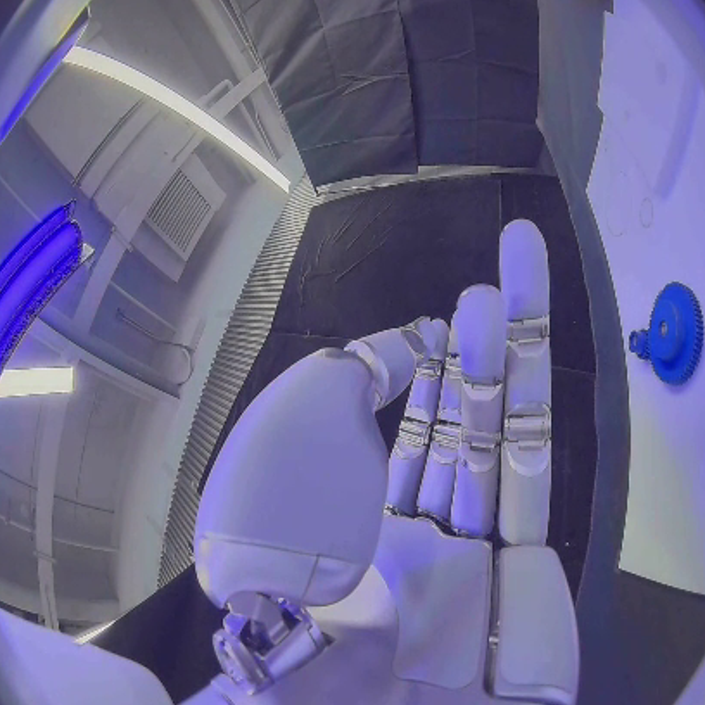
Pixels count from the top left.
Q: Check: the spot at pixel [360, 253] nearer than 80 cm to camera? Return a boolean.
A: False
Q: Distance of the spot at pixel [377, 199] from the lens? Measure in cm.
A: 117.5 cm.
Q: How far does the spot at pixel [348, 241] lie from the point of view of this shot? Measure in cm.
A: 114.5 cm.
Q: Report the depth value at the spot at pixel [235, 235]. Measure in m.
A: 1.932 m.
